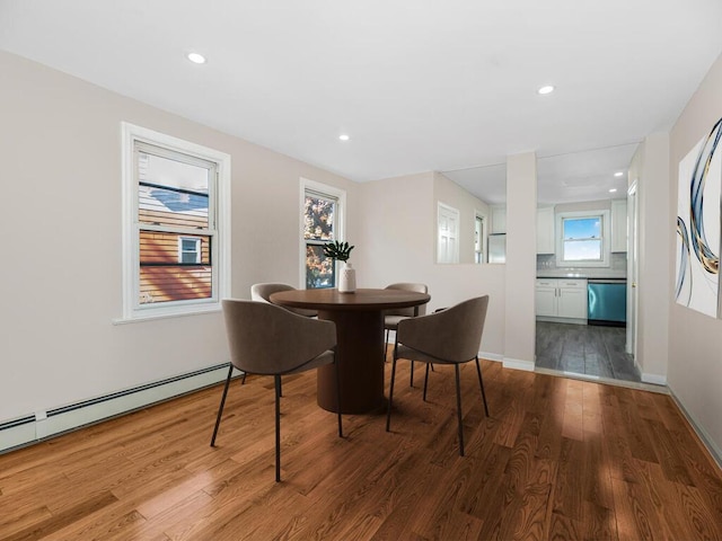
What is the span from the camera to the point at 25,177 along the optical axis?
2055 millimetres

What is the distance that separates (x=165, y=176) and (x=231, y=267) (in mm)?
968

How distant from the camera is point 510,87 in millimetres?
2314

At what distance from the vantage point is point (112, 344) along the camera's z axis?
2447 mm

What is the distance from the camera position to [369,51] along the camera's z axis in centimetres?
196

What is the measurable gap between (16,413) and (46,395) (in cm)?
15

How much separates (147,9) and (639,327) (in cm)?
480

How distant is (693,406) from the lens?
2.35m

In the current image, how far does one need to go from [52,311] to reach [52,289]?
0.15m

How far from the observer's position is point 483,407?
263 centimetres

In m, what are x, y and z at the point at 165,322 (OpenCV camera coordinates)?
(-1.62, 0.43, 2.76)

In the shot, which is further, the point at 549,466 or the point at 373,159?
the point at 373,159

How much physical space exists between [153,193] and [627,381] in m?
4.61

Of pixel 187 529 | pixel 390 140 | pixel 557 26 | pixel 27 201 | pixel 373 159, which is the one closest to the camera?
pixel 187 529

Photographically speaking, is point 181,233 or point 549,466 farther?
point 181,233

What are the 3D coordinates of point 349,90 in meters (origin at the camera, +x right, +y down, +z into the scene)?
(-0.09, -1.29, 2.40)

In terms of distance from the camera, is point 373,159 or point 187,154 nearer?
point 187,154

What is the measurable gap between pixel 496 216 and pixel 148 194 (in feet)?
20.9

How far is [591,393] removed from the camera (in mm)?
2926

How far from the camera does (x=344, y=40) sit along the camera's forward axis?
1860 millimetres

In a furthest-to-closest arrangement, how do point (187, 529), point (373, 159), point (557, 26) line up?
point (373, 159) > point (557, 26) > point (187, 529)

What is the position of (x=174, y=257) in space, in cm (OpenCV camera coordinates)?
(-164, -11, 293)

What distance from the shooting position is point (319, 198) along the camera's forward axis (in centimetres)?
449
